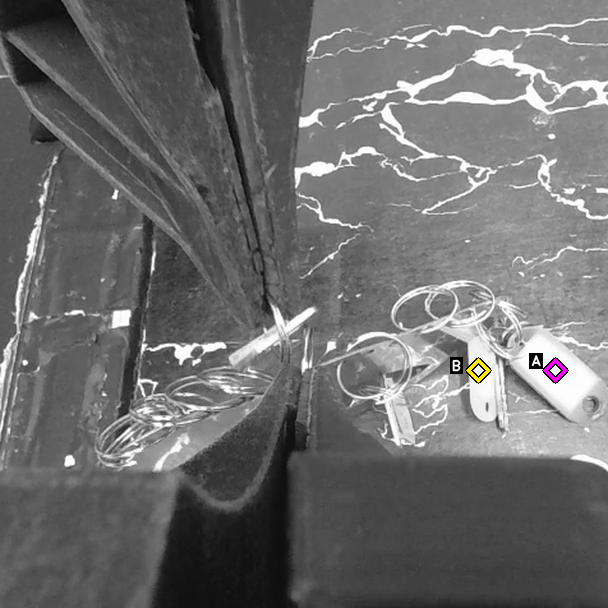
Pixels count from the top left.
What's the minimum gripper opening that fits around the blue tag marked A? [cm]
2.2 cm
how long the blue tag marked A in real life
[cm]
Maybe 4.4 cm.
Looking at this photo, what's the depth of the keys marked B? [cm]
The keys marked B sits about 23.3 cm away.
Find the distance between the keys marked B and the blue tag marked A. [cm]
3.1 cm
